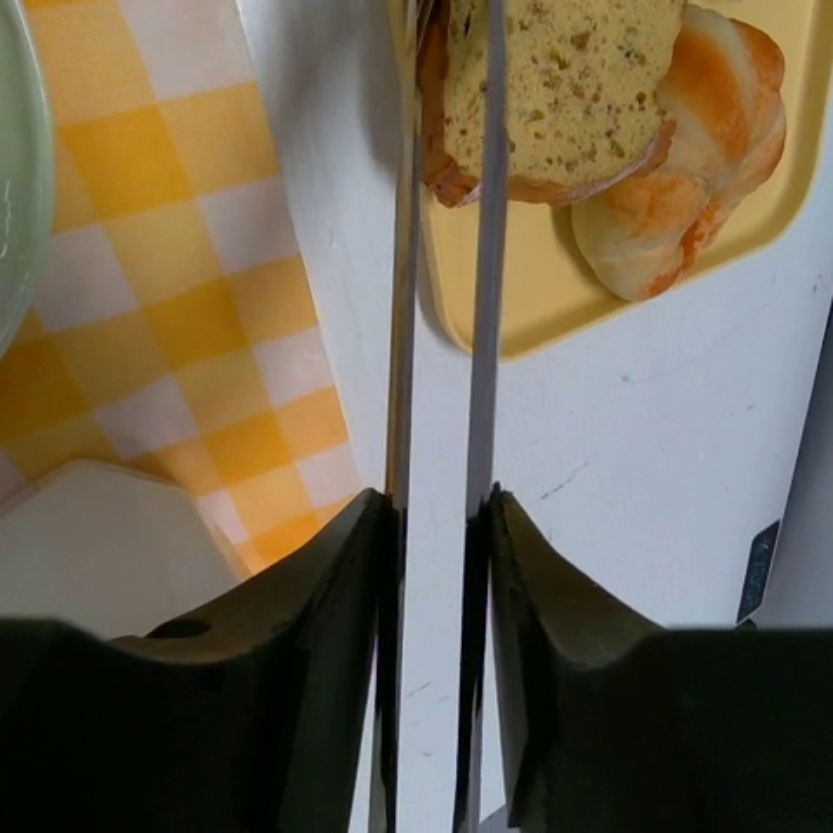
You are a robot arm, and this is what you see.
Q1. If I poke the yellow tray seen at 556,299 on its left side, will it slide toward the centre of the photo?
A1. No

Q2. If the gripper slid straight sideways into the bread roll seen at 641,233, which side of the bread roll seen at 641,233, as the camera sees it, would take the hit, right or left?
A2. Left

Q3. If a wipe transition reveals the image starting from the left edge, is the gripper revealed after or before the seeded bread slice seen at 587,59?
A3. Before

